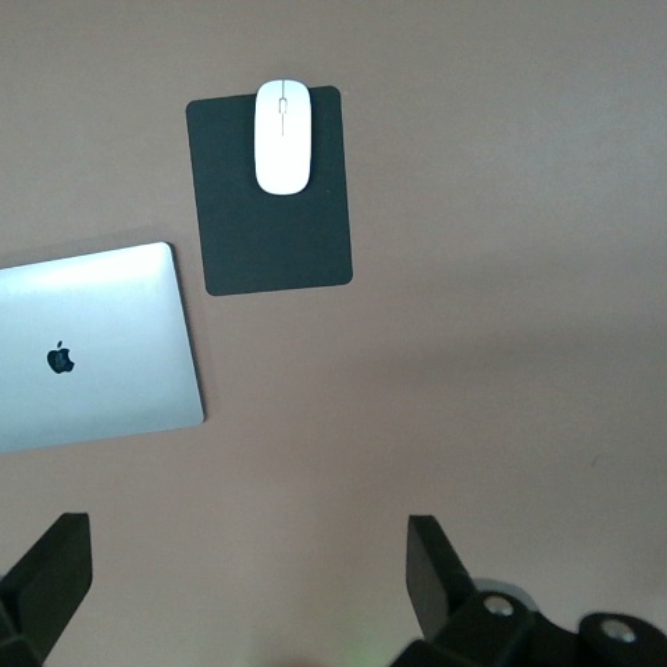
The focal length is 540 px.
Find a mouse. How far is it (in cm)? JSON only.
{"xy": [282, 125], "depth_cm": 54.9}
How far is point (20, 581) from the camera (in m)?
0.115
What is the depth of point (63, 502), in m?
0.659
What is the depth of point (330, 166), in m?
0.577
